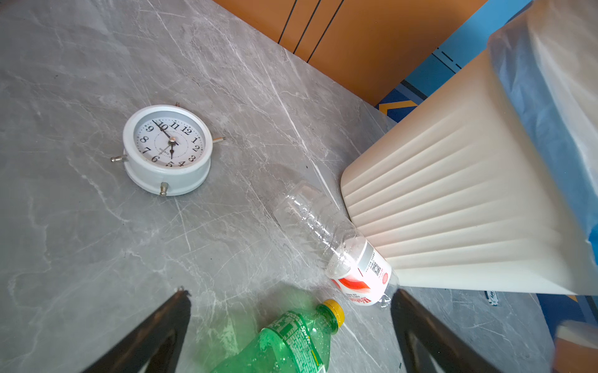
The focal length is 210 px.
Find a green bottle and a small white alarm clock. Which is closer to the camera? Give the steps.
Green bottle: at (289, 347), depth ≈ 18.6 cm
Small white alarm clock: at (167, 137), depth ≈ 22.4 cm
Depths: 18.6 < 22.4
Closer: green bottle
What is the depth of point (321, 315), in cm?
23.1
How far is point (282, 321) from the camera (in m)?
0.21
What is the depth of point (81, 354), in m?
0.17
